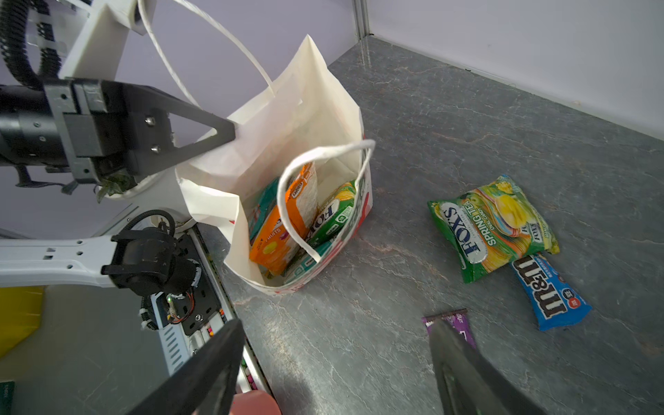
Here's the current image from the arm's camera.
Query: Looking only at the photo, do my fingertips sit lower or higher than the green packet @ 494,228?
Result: Lower
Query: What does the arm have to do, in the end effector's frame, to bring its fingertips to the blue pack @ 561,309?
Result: Right by 11.3 inches, then down by 6.3 inches, then forward by 5.5 inches
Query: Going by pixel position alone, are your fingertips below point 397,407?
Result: No
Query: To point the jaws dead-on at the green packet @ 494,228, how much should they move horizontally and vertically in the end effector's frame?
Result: Right by 9.1 inches, then down by 3.9 inches
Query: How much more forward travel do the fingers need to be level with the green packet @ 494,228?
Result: Approximately 8.6 inches
